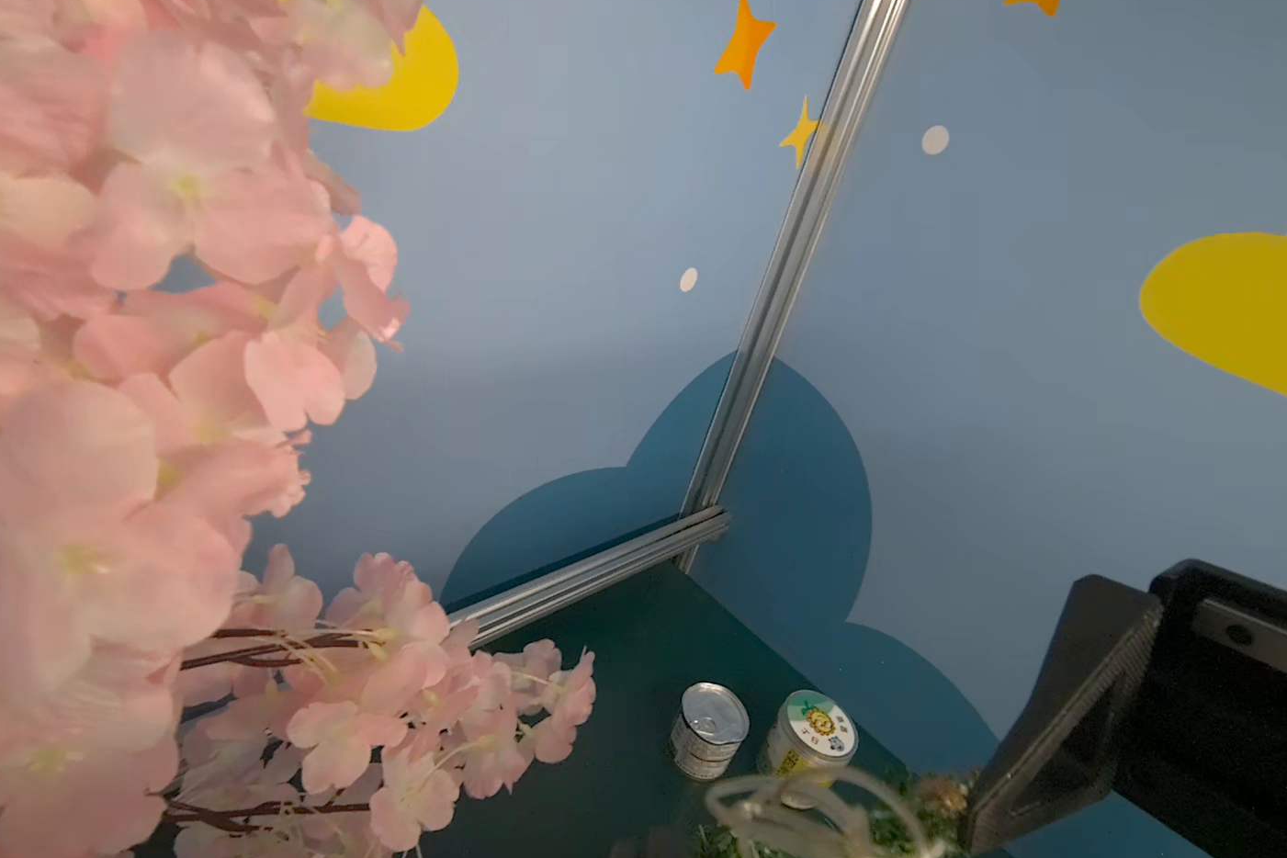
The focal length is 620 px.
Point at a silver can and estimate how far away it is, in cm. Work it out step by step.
Pixel: (707, 734)
Edges: (674, 720), (740, 743)
Span in pixels = sqrt((740 - 674)^2 + (743 - 720)^2) = 70 px
Physical span ≈ 7.0 cm
Depth = focal length * physical span / span in pixels = 620 * 7.0 / 70 = 62.0 cm
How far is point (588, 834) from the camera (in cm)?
56.4
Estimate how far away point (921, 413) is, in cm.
67.4
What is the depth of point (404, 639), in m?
0.227
